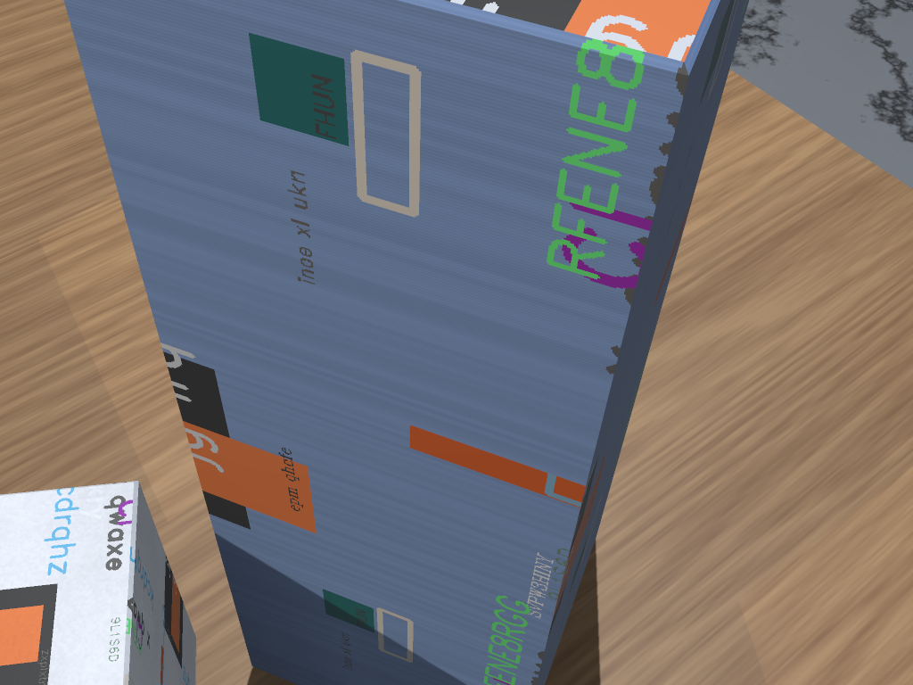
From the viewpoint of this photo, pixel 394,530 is 189 mm away.
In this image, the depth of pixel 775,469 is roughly 321 mm.
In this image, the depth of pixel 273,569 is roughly 223 mm.
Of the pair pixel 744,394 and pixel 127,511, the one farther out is pixel 744,394.
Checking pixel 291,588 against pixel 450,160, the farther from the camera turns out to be pixel 291,588.
